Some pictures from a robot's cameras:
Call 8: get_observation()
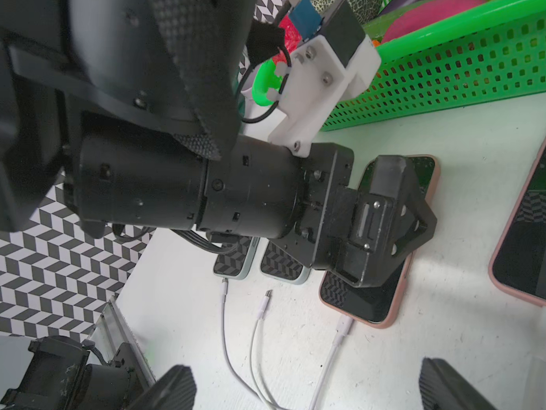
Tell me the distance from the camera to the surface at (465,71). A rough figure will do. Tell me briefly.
Somewhere near 209 mm.

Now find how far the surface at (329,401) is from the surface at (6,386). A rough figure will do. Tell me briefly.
Looks like 340 mm.

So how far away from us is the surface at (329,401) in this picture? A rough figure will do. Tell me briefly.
The camera is 197 mm from the surface at (329,401).

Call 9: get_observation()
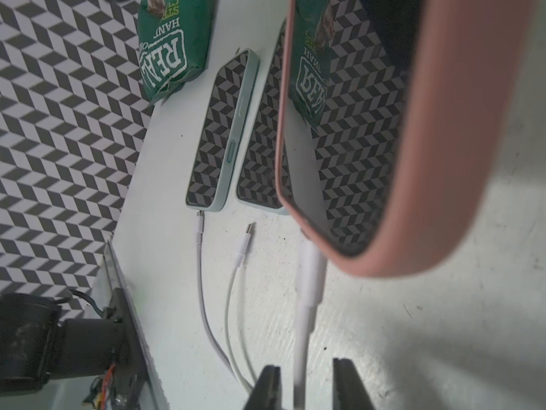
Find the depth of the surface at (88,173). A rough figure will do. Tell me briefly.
The camera is 519 mm from the surface at (88,173).

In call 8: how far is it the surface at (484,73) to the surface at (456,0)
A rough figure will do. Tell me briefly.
53 mm or so.

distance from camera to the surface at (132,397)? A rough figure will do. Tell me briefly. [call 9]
The depth is 253 mm.

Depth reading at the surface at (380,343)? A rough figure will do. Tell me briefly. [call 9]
The surface at (380,343) sits about 111 mm away.

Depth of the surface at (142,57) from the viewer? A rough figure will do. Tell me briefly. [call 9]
Roughly 418 mm from the viewpoint.

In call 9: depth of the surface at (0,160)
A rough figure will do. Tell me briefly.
Close to 449 mm.

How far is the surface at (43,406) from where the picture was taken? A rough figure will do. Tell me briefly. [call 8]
Around 283 mm.

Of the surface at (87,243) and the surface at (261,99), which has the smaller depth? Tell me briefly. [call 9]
The closer one is the surface at (261,99).

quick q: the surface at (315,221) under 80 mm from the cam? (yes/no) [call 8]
no

